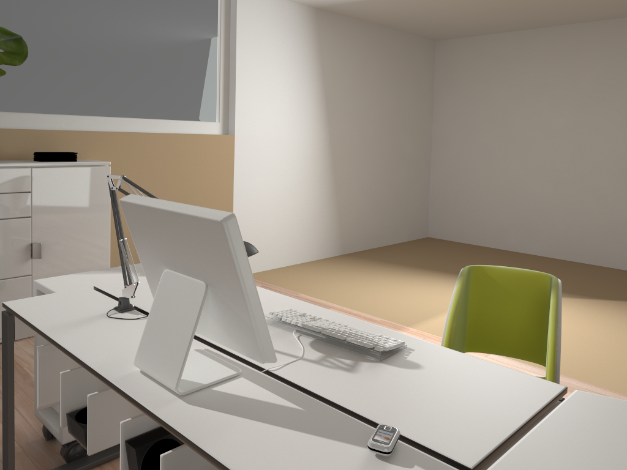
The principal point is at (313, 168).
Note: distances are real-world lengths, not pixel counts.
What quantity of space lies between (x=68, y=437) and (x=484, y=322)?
1.65m

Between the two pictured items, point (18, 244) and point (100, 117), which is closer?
point (18, 244)

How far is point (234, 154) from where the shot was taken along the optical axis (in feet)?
16.0

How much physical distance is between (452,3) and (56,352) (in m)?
4.67

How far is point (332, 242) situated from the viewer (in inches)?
233

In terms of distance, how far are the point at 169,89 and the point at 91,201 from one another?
4.28 feet

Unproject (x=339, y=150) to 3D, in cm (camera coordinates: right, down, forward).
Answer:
(29, -20, 591)

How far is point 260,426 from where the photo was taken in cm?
111

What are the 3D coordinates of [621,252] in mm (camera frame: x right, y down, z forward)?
(3236, 884, 5668)

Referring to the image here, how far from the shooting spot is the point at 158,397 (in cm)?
122

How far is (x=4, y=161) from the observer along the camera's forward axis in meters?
3.38

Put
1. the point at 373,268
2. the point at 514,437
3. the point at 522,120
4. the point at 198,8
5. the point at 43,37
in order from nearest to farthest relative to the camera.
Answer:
1. the point at 514,437
2. the point at 43,37
3. the point at 198,8
4. the point at 373,268
5. the point at 522,120

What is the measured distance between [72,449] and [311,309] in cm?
112

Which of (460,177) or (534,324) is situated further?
(460,177)

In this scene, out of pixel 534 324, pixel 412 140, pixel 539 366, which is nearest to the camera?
pixel 534 324

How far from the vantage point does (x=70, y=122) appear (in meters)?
3.92

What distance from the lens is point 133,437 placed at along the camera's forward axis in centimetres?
126

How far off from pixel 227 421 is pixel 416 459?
390 millimetres

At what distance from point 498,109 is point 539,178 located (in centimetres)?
97

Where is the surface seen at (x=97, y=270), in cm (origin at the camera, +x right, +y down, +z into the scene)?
(-96, 46, 240)

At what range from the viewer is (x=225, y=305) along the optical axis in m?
1.24

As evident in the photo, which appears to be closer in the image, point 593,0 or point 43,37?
point 43,37

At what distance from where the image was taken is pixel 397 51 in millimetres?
6568
